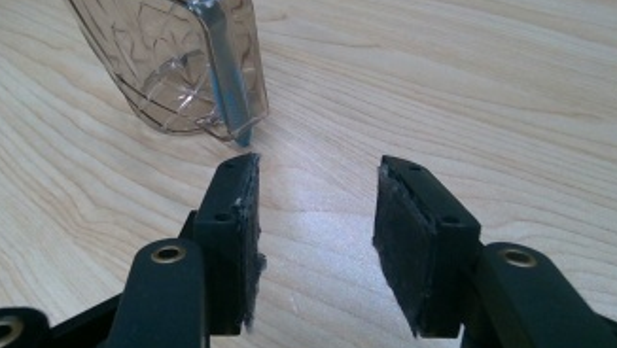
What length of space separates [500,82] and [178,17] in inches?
6.32

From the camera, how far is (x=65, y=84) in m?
0.244

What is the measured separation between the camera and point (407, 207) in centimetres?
8.7

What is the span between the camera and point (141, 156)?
0.206m

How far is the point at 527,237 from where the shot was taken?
166 millimetres

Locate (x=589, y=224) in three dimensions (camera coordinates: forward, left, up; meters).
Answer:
(0.167, -0.110, -0.020)

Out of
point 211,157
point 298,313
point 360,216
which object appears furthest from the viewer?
point 211,157

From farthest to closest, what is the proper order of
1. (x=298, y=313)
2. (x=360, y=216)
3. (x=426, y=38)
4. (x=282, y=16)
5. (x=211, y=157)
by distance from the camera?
(x=282, y=16)
(x=426, y=38)
(x=211, y=157)
(x=360, y=216)
(x=298, y=313)

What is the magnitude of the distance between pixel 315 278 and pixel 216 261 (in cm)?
9.2

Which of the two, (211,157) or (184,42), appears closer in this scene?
(184,42)

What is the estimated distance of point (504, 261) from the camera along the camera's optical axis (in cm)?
7.1

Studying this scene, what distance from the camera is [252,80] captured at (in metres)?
0.166

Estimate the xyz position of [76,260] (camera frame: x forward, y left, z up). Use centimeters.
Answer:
(17.4, 10.2, -3.8)

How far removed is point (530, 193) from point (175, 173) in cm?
16.0

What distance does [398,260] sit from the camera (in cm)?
9.3

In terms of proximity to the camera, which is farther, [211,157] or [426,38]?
[426,38]

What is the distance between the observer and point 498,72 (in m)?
0.220

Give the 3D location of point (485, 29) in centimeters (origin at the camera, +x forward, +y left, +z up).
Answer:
(24.1, -10.1, 8.3)

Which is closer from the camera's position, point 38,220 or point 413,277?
point 413,277

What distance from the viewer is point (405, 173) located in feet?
0.309

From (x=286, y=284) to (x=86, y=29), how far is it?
0.131 m

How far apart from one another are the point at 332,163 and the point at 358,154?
1.3cm

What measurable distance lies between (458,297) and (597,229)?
0.120m
